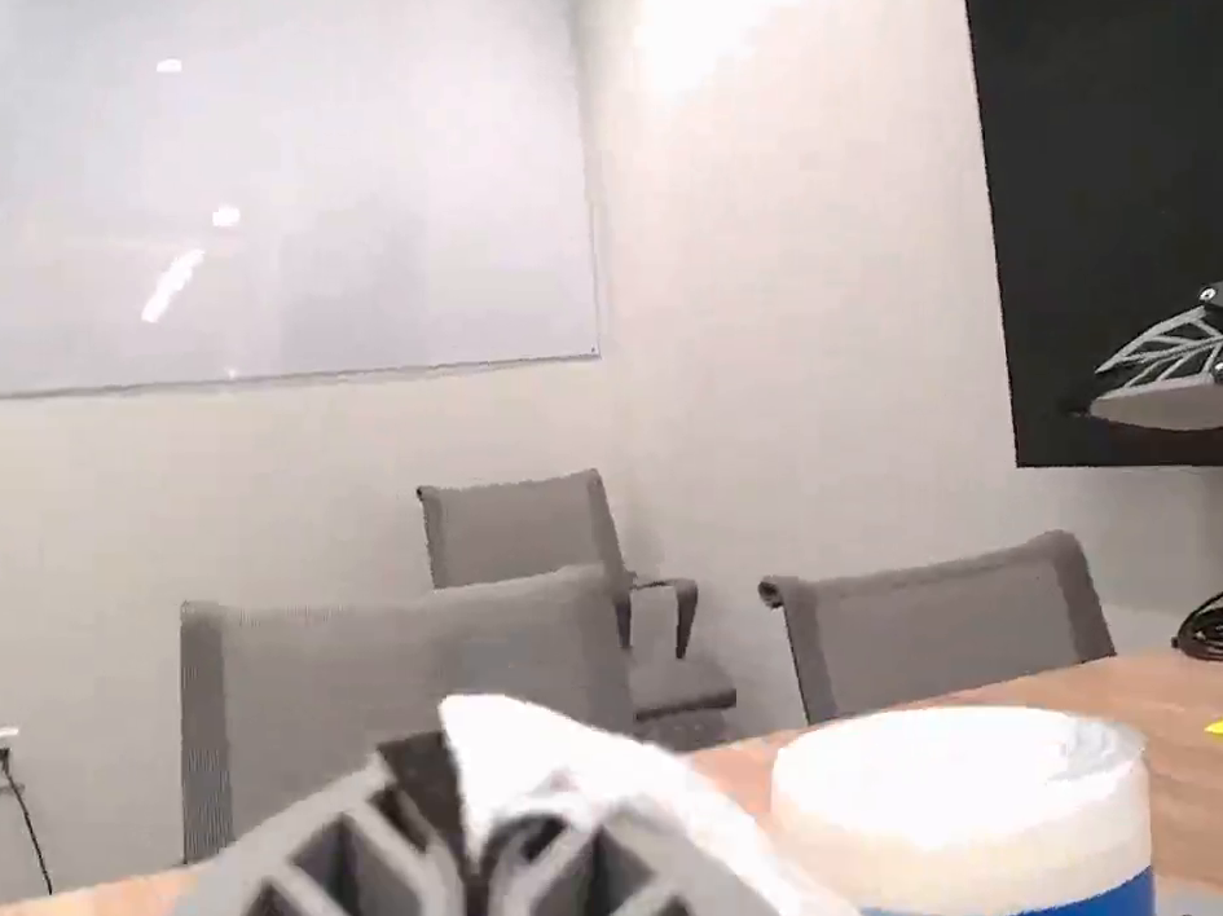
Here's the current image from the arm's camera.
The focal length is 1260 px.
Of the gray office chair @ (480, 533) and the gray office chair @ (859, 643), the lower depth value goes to the gray office chair @ (859, 643).
